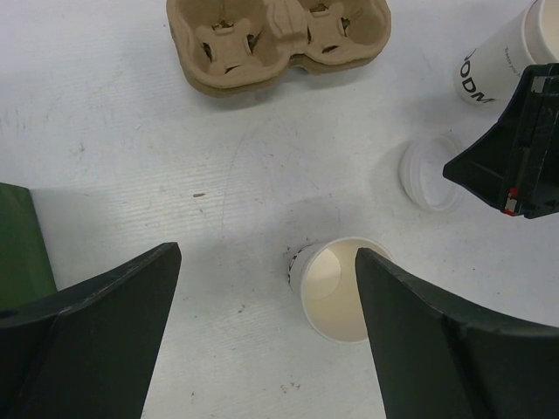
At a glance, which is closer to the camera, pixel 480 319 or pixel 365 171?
pixel 480 319

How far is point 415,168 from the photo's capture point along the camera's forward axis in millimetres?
408

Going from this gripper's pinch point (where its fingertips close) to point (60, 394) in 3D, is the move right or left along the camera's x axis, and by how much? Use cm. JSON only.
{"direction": "left", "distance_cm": 4.1}

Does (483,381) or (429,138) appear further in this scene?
(429,138)

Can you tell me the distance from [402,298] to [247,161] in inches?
11.91

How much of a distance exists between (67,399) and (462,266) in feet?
1.463

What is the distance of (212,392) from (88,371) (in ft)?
1.054

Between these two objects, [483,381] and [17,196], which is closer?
[483,381]

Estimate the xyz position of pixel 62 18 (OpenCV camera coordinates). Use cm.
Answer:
(-21.8, -19.7, 34.4)

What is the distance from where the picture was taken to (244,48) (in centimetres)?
35.4

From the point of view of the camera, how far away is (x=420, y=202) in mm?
407

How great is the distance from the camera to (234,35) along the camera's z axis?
0.351 meters

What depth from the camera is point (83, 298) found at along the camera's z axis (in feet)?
0.277

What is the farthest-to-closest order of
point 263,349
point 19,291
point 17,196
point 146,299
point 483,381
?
point 263,349 → point 17,196 → point 19,291 → point 146,299 → point 483,381

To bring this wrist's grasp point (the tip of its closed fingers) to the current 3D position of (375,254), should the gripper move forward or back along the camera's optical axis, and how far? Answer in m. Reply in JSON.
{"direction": "back", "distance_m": 0.020}

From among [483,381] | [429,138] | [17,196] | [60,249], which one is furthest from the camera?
[429,138]

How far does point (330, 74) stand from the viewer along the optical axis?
397mm

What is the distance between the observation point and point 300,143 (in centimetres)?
38.8

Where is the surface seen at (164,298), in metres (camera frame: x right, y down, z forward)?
(-0.044, 0.033, 0.133)

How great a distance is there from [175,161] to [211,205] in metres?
0.060

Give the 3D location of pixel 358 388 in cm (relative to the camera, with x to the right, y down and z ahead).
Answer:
(9.3, 20.3, 39.4)

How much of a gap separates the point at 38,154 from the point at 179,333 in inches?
8.99

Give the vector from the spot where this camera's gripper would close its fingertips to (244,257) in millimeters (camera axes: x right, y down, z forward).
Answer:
(-30, 31, 223)

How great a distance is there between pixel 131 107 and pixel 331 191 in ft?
0.764

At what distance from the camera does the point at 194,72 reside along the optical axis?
30.1 centimetres

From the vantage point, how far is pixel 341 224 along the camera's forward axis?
0.395 meters

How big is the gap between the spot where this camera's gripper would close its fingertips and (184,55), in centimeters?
22.9
